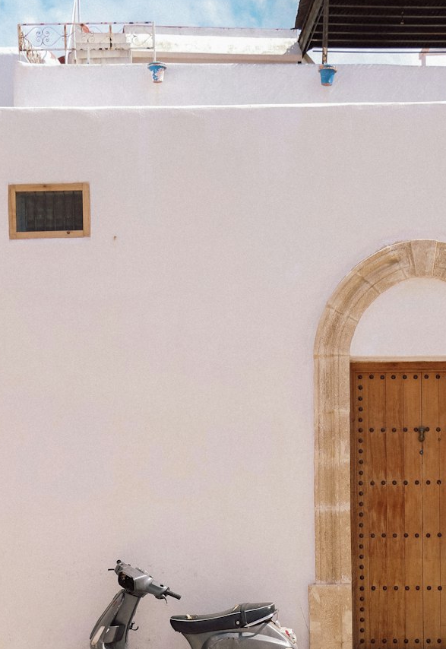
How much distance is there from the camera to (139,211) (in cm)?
771

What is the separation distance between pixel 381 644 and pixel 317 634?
0.62 metres

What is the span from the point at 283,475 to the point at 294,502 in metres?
0.21

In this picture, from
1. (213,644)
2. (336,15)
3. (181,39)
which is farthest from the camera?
(181,39)

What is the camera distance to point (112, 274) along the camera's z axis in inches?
302

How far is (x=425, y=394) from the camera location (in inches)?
307

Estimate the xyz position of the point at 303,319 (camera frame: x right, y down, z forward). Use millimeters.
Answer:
(580, -34, 7599)

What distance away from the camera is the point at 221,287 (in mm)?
7628

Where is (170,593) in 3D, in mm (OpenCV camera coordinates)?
(-360, 1844, 7114)

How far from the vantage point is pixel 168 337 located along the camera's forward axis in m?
7.59

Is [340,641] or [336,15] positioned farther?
[336,15]

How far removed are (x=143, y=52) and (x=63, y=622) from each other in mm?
9625

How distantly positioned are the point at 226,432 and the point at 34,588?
5.81 feet

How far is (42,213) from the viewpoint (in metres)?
7.74

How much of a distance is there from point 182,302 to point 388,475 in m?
1.99

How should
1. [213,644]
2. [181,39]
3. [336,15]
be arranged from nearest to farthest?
1. [213,644]
2. [336,15]
3. [181,39]

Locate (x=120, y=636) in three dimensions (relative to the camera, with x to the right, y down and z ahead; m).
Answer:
(-0.70, 2.13, 7.09)

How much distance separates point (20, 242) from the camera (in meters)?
7.73

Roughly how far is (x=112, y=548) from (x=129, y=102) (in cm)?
680

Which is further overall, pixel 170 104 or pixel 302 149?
pixel 170 104

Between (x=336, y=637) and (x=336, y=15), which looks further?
(x=336, y=15)

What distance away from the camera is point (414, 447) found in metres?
7.76

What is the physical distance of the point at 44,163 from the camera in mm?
7768
